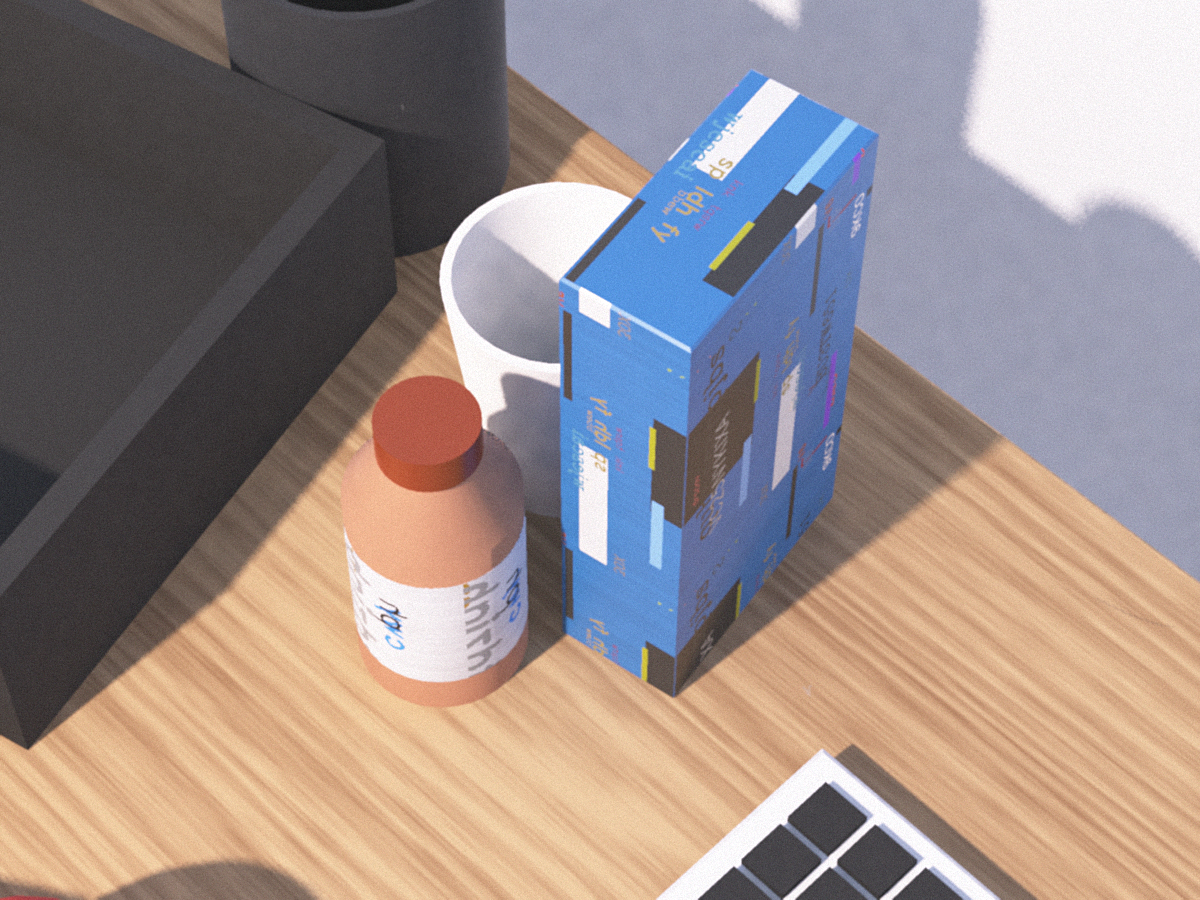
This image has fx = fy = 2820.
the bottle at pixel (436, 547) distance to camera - 77.3 cm
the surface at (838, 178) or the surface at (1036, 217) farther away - the surface at (1036, 217)
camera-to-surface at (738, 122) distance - 74.4 cm
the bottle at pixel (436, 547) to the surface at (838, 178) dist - 15.0 cm
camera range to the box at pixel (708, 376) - 72.1 cm
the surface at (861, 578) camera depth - 86.5 cm
